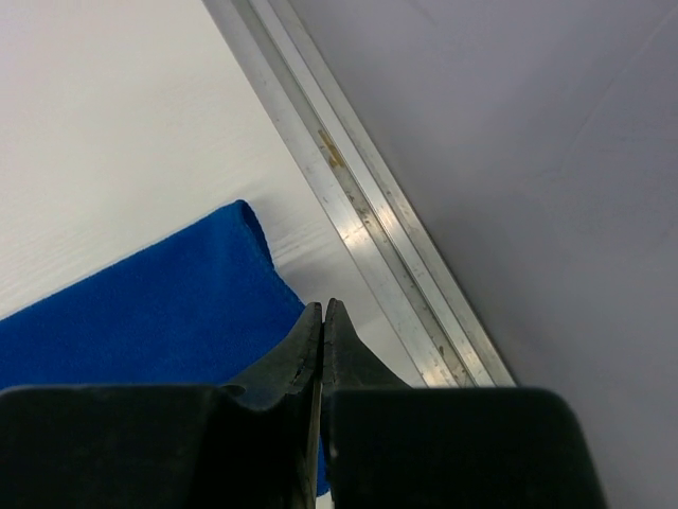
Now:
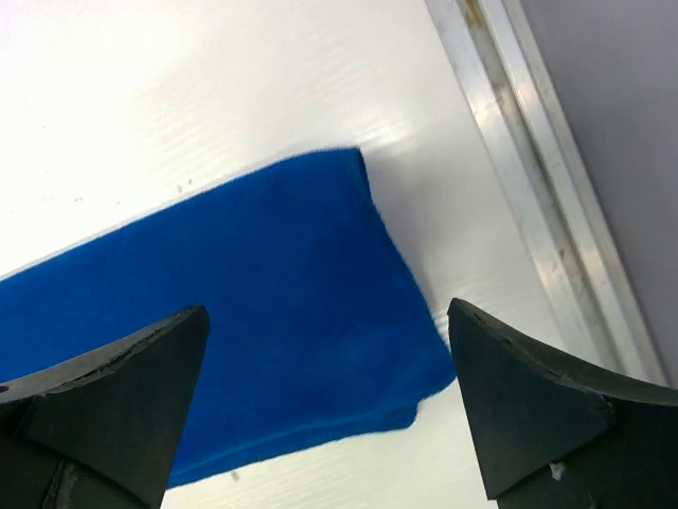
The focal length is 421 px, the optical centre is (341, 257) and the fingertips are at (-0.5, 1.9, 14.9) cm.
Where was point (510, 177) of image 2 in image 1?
[382, 289]
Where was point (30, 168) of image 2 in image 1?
out of view
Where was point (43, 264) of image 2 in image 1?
out of view
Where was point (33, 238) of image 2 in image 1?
out of view
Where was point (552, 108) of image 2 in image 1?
[413, 225]
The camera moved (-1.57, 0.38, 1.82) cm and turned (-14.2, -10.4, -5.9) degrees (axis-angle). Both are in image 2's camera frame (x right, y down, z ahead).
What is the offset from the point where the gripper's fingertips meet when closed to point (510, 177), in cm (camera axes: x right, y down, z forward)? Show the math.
Same point in image 1: (382, 289)
Lens distortion: small
With the camera's turn undone = (382, 289) rotated by (14.2, 10.4, 5.9) degrees = (464, 191)
Parallax in x = 464 - 510 = -46 px
Pixels from centre = 464 - 341 = 123 px
Depth = (focal length · move right - pixels from centre · move ahead) / parallax = (421 · (-1.57) - 123 · 1.82) / (-46) = (-660.97 - 223.86) / (-46) = -884.83 / (-46) = 19.2 cm
Right of the camera = (x - centre x) · depth / focal length = (510 - 341) · 19.2 / 421 = 7.7 cm
Down from the camera = (y - centre y) · depth / focal length = (177 - 257) · 19.2 / 421 = -3.6 cm
Offset = (right, down, depth) - fingertips = (7.7, -3.6, 19.2) - (-0.5, 1.9, 14.9) = (8.2, -5.5, 4.3) cm
Between the fingers? no
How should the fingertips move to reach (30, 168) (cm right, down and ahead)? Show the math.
Same point in image 1: out of view, so can't triangulate
Depth ≈ 21.3 cm
Right of the camera ≈ -16.0 cm
Down from the camera ≈ -4.6 cm
Offset = (right, down, depth) - fingertips = (-16.0, -4.6, 21.3) - (-0.5, 1.9, 14.9) = (-15.5, -6.5, 6.4) cm
Between the fingers? no
